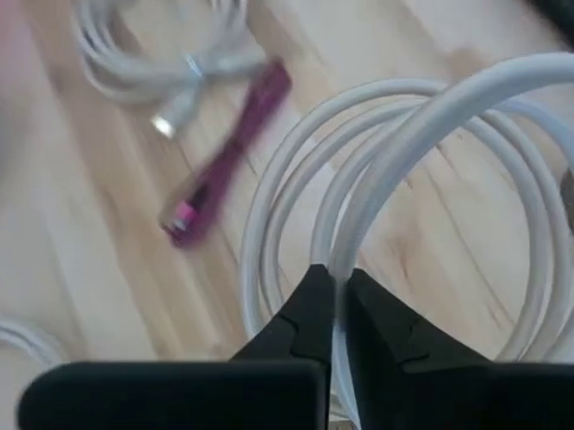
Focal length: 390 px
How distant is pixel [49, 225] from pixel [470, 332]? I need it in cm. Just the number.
32.4
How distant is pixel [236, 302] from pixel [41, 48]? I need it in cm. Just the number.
29.8
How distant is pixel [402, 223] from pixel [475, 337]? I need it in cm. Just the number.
9.2
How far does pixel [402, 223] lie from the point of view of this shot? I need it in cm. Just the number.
28.8
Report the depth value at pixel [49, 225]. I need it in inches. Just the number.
12.2
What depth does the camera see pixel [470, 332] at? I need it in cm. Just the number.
26.3
